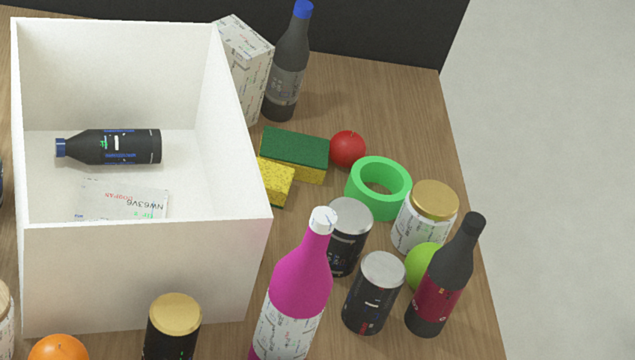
Prompt: camera to pixel (x=119, y=78) distance pls
I need it in meters. Just the number.
Response: 1.44

Prompt: Along the viewing direction, how far away is pixel (x=209, y=245) (meters)? Just the number.
Response: 1.16

Prompt: Where along the depth axis is pixel (x=108, y=279), counting from the camera (meters)? Just the number.
Response: 1.16

Prompt: Measured from the camera, is the sponge at pixel (x=296, y=153) farther than the can at pixel (x=373, y=292)?
Response: Yes.

Prompt: How far is the bottle at pixel (x=113, y=146) from me, looking through this camera (meters)? Just the number.
Response: 1.42

Prompt: Is pixel (x=275, y=353) set back farther from the camera than pixel (x=493, y=257)?
Response: No.

Prompt: Guess how far pixel (x=209, y=318) is from the lens. I need it in meters. Just the number.
Response: 1.28

